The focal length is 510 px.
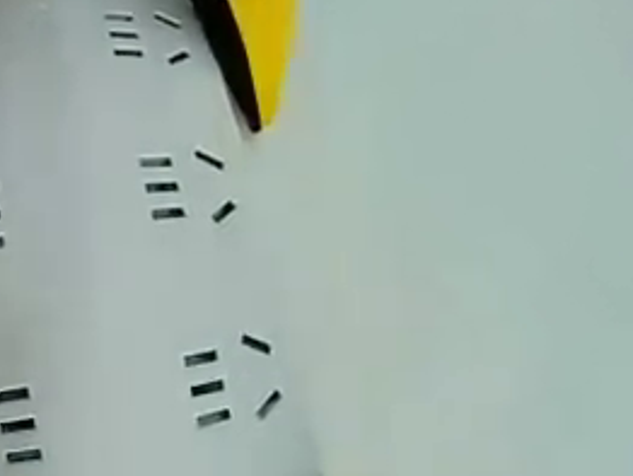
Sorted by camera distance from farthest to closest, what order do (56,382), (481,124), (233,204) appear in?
(481,124), (233,204), (56,382)

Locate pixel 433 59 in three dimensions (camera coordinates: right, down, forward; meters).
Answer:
(0.054, -0.075, 0.207)

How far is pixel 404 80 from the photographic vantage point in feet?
0.639

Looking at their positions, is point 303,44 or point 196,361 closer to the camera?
point 196,361

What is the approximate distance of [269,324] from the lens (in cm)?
11.5

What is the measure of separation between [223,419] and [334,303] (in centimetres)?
5.9

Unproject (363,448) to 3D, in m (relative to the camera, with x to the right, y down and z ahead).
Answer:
(0.017, 0.061, 0.143)

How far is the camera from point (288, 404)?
112mm

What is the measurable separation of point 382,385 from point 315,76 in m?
0.105

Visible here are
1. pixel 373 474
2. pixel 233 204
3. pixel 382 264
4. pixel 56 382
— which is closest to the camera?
pixel 56 382

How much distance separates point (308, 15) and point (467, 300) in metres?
0.118

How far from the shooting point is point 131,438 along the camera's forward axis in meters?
0.091

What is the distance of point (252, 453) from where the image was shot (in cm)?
10.3

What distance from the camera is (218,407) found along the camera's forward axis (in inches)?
4.02

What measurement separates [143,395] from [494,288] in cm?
13.5

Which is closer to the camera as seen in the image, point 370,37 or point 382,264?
point 382,264

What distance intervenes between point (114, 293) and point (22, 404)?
30mm

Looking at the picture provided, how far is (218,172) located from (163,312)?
0.038 meters

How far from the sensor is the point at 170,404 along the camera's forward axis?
0.317ft

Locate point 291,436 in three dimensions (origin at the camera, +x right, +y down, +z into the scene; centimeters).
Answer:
(-0.4, 4.4, 11.0)

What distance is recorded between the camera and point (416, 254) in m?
0.170

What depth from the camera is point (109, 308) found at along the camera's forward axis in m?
0.097

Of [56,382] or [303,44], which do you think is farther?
[303,44]
